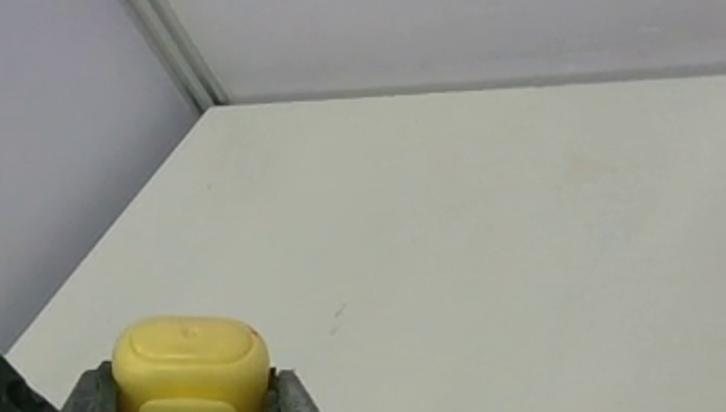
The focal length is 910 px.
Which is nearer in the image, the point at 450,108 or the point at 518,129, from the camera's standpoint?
the point at 518,129

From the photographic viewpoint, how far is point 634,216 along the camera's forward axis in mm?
587

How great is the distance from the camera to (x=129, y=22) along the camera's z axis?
3.097 feet

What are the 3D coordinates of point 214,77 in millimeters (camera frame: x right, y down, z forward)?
(-160, -136, 971)

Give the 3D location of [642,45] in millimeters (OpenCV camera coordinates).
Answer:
(198, -115, 721)

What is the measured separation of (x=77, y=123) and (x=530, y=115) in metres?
0.448

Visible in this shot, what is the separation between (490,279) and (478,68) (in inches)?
10.39

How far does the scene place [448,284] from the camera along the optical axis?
0.607m

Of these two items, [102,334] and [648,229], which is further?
[102,334]

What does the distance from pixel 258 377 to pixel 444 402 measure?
0.419 meters

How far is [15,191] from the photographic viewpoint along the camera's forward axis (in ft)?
2.755

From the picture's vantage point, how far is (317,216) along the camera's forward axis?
0.722 m

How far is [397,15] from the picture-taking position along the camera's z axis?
800 millimetres

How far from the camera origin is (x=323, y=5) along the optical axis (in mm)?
826

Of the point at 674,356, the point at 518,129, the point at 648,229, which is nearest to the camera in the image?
the point at 674,356

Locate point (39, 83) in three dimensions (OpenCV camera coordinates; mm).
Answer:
(-314, -120, 858)

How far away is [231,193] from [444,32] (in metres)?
0.223

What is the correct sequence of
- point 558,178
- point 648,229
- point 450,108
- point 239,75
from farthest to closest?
1. point 239,75
2. point 450,108
3. point 558,178
4. point 648,229

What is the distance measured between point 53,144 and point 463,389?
522mm

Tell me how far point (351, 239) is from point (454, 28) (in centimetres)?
21.3

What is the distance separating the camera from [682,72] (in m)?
0.710

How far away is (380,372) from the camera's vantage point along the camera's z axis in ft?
1.878

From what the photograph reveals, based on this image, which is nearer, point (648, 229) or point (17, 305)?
point (648, 229)
